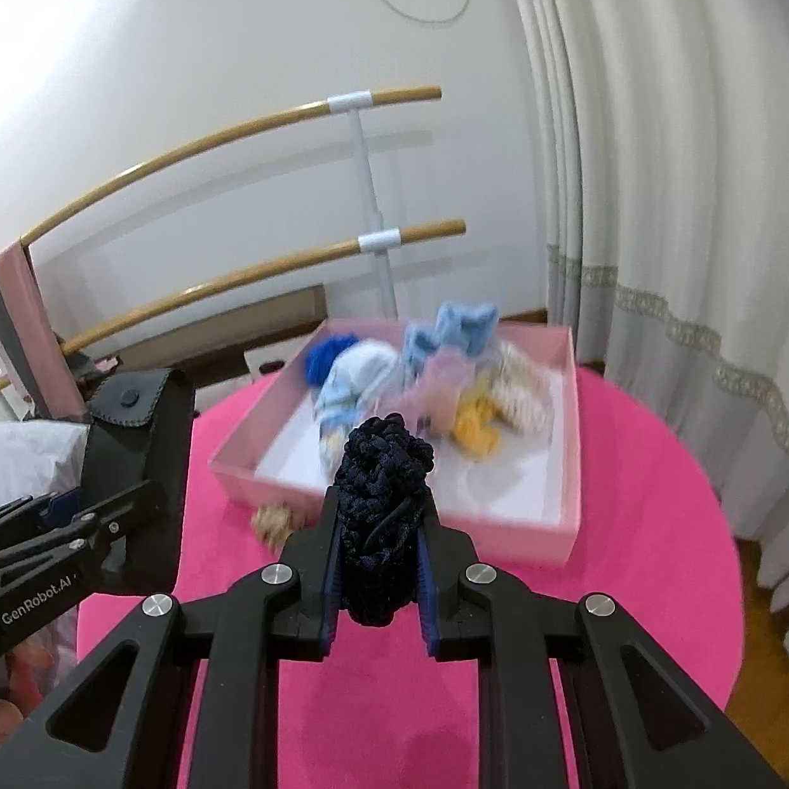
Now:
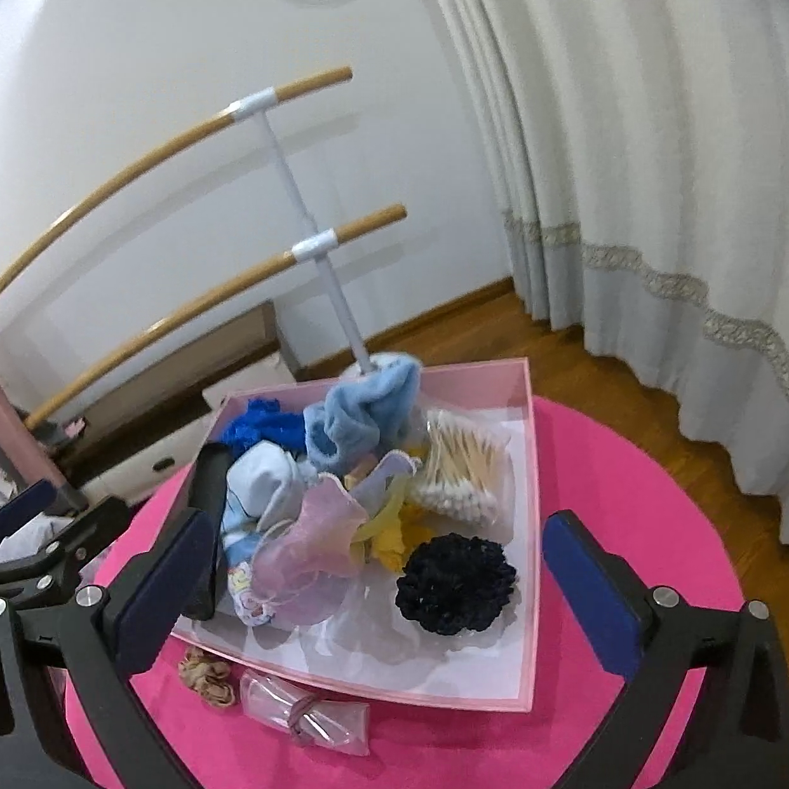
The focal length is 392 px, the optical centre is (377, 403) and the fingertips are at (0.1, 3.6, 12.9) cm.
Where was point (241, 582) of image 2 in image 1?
[336, 443]
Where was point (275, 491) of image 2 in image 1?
[381, 372]
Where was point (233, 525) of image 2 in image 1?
[333, 399]
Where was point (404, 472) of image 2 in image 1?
[489, 368]
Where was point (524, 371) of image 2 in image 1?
[568, 340]
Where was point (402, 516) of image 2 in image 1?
[477, 407]
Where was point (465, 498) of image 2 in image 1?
[524, 401]
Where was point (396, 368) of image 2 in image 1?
[486, 304]
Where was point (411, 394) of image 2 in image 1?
[492, 328]
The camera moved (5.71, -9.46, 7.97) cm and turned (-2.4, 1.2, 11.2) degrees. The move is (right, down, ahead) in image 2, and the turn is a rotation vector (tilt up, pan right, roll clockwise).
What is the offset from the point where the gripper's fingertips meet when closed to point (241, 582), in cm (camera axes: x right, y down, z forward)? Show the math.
Match in image 1: (336, 443)
Lens distortion: too large to triangulate
Depth by eye: about 23.2 cm
Right of the camera: about -9.1 cm
Down from the camera: about 12.0 cm
From the fingertips = (right, down, depth) - fingertips = (-9.1, 12.0, 23.2) - (0.1, 3.6, 12.9) = (-9.2, 8.4, 10.3) cm
Would the fingertips close on that exact spot? no
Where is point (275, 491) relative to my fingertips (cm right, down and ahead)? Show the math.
Match in image 1: (381, 372)
Lens distortion: small
Without the rotation = (381, 372) rotated by (2.4, -1.2, -11.2) degrees = (365, 356)
Disparity in y = 356 - 491 = -135 px
Pixels from centre = 356 - 403 = -47 px
Depth = (focal length * move down - pixels from centre * move ahead) / disparity = (392 * (-9.46) - (-47) * 7.97) / (-135) = (-3708.32 - (-374.59)) / (-135) = -3333.73 / (-135) = 24.7 cm
Right of the camera: about -6.7 cm
Down from the camera: about 5.7 cm
From the fingertips = (right, down, depth) - fingertips = (-6.7, 5.7, 24.7) - (0.1, 3.6, 12.9) = (-6.8, 2.1, 11.8) cm
Would the fingertips close on that exact spot? no
